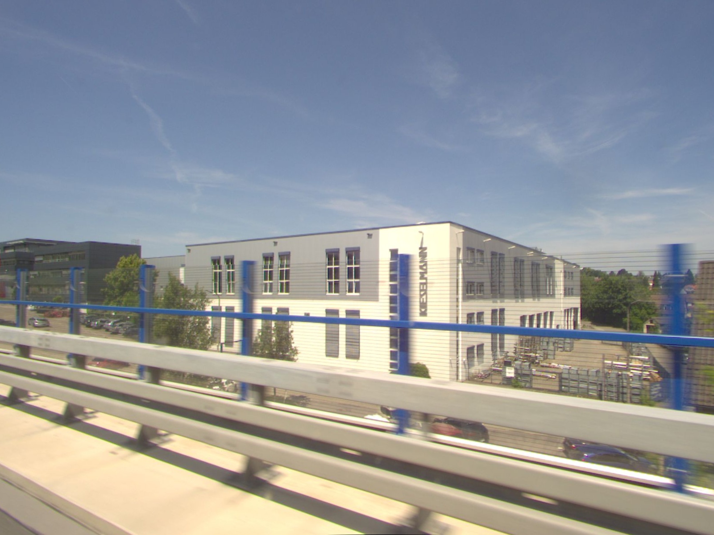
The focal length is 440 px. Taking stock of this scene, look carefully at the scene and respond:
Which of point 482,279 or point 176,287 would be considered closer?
point 176,287

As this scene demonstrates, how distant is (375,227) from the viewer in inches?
1946

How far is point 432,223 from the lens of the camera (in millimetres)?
45199

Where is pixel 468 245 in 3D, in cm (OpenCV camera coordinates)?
(1240, -238, 4808)

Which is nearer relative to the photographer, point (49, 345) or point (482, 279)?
point (49, 345)

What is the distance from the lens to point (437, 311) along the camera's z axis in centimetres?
4443

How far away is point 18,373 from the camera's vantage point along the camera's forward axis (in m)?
4.74

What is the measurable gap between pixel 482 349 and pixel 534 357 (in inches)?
555

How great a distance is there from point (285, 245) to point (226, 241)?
12.0 metres

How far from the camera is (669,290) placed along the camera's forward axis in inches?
105

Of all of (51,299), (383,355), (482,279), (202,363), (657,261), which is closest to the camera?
(657,261)

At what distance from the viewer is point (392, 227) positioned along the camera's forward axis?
48.3 m

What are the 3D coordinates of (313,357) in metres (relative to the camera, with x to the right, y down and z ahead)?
(-5.31, 10.63, 54.05)

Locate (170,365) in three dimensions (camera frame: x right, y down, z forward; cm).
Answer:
(-1088, 551, 2617)

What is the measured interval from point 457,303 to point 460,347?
4.64m

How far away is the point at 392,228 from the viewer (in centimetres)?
4814

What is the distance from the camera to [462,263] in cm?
4656

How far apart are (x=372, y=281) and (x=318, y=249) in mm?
8972

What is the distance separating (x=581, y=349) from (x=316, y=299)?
4883cm

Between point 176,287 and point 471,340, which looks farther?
point 471,340

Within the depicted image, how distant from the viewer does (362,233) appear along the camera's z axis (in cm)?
5048

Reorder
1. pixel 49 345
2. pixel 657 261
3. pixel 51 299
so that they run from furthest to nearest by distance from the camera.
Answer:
pixel 51 299 > pixel 49 345 > pixel 657 261

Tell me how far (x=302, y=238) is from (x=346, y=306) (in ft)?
35.3
